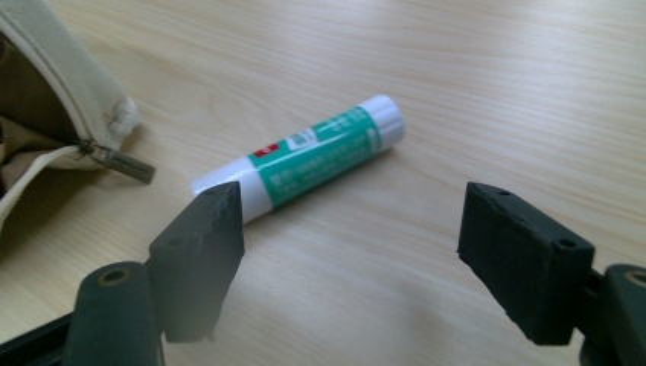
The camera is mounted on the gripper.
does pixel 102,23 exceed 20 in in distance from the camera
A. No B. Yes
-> A
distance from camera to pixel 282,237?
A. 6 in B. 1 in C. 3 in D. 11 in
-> A
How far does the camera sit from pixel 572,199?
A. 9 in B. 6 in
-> B
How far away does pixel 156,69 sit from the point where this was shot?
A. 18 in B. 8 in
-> B
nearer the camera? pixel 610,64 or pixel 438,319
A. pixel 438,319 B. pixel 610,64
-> A
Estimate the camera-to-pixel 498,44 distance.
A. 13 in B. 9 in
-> B
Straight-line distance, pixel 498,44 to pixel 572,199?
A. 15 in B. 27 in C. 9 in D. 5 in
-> D
